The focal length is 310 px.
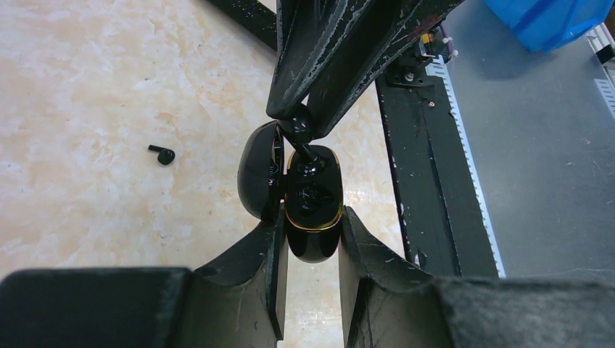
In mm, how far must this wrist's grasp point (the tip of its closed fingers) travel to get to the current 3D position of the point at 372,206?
245

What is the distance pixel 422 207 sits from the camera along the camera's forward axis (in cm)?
39.8

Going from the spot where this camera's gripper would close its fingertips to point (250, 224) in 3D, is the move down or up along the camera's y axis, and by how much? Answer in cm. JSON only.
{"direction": "down", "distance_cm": 3.5}

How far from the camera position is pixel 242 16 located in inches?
16.36

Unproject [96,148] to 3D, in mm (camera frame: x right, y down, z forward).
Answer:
(-227, -27, 327)

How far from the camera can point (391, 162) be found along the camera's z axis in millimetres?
417

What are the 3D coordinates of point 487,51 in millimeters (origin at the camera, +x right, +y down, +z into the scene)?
(313, -218, 554)

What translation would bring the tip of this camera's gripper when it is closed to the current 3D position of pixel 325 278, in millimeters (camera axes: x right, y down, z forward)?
(14, 93, 186)

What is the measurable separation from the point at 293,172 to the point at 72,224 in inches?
10.96

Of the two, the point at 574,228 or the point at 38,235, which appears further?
the point at 574,228

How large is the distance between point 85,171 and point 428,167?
1.322 feet

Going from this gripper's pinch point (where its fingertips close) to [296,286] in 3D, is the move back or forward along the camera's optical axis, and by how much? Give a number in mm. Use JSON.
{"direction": "forward", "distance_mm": 175}

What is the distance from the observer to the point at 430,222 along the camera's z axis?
1.286ft

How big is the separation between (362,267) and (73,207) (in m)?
0.330

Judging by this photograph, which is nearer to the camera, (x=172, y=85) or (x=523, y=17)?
(x=172, y=85)

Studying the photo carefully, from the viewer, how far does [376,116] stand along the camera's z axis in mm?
439

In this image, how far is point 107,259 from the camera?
0.290 meters

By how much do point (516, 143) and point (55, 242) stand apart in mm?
597

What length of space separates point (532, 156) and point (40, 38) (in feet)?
2.221

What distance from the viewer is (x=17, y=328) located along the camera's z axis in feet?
0.101

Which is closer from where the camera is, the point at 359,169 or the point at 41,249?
the point at 41,249

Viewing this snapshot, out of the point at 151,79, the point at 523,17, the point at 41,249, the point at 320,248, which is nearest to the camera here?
the point at 320,248

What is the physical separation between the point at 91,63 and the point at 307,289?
1.171 ft

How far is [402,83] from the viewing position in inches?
18.19

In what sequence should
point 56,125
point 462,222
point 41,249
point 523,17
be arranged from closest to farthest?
point 41,249, point 56,125, point 462,222, point 523,17

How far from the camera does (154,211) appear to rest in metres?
0.317

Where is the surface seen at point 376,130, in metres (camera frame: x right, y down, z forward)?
(0.087, -0.059, 0.429)
